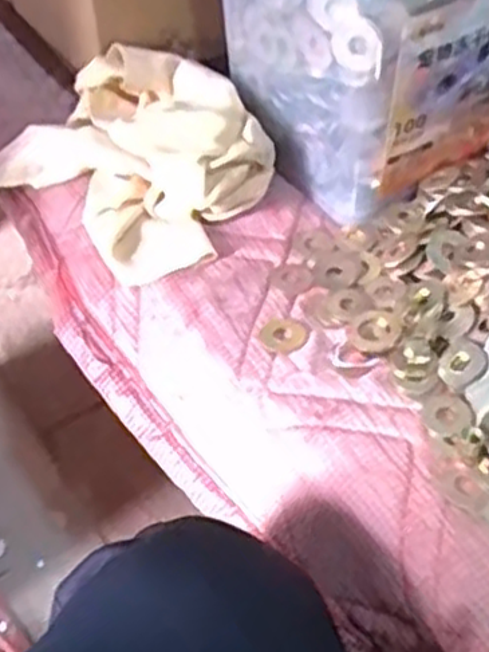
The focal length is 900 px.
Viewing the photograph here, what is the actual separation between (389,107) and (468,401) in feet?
0.54

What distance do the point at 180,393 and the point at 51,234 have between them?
14.7 centimetres

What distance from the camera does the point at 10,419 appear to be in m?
1.01

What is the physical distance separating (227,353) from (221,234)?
88 mm

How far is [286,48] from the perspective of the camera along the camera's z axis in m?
0.51

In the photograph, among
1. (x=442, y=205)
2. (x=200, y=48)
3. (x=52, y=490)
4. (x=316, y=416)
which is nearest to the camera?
(x=316, y=416)

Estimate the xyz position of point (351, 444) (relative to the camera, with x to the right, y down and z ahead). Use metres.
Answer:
(0.052, 0.057, 0.431)

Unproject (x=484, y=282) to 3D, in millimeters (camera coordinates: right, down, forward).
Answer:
(127, -23, 474)

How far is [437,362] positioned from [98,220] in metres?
0.22

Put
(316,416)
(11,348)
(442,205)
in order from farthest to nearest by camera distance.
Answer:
1. (11,348)
2. (442,205)
3. (316,416)

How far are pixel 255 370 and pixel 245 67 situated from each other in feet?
0.66

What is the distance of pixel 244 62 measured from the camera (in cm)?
55.1

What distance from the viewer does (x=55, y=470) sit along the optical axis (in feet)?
3.16

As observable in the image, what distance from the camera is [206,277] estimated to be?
51.4 centimetres

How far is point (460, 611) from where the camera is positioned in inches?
14.84

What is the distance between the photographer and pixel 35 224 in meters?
0.58

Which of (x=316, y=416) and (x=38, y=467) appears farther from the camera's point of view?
(x=38, y=467)

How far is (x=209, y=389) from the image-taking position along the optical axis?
47.8 centimetres

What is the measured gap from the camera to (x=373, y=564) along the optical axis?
0.41m

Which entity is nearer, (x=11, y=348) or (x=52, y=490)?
(x=52, y=490)

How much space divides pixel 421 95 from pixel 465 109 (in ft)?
0.16

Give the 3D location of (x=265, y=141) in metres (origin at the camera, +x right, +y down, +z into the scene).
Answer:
(0.013, -0.107, 0.524)

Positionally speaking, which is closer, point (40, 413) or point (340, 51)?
point (340, 51)
